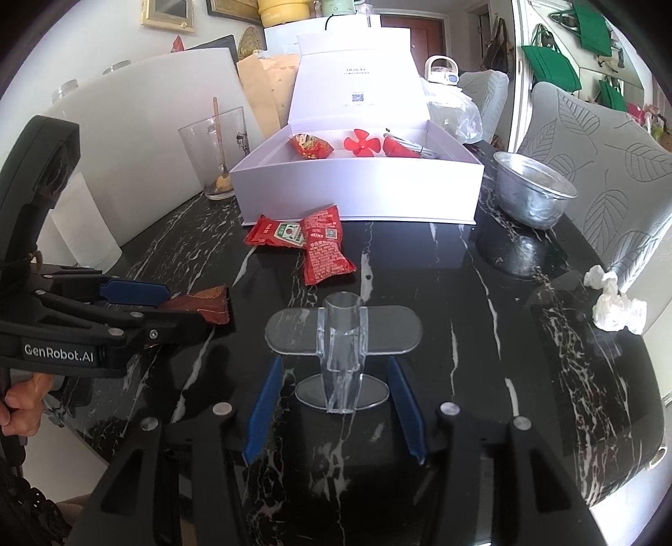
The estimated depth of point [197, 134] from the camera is 221 millimeters.
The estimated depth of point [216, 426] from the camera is 66 millimeters.
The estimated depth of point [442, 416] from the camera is 71 millimeters.
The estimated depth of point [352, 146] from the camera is 313 millimeters.
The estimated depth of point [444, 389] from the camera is 117 millimeters.
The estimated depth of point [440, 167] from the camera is 177 millimeters.
